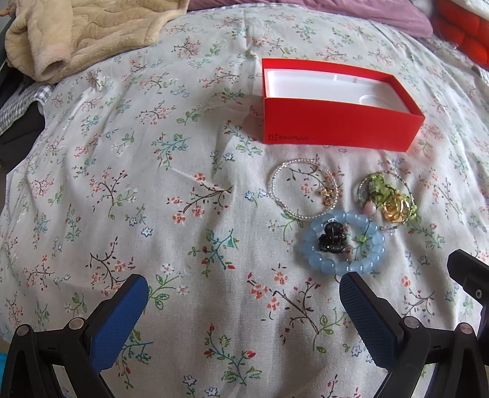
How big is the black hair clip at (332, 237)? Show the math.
True size ≈ 2.6 cm
Edge pixels: (332, 220), (332, 253)
Size in the image = 253 - 220 = 33 px
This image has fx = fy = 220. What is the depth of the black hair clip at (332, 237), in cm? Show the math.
Depth = focal length · true size / size in the image = 220 · 2.6 / 33 = 17.3 cm
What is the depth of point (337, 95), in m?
0.221
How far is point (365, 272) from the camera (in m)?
0.159
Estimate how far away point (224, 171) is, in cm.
21.0
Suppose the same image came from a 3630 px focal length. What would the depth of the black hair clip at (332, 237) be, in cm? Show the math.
Depth = focal length · true size / size in the image = 3630 · 2.6 / 33 = 286.0 cm
